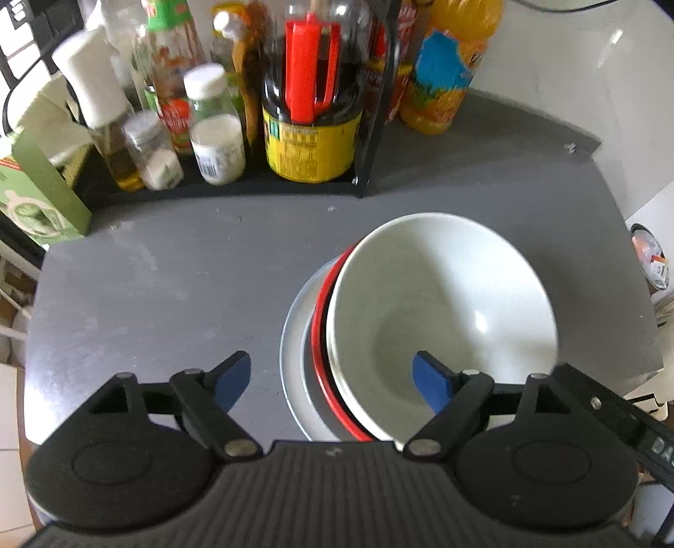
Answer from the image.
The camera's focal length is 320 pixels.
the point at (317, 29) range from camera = 0.170 metres.
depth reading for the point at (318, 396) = 0.217 metres.
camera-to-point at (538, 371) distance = 0.167 metres.
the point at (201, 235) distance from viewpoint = 0.312 metres.
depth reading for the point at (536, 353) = 0.174 metres.
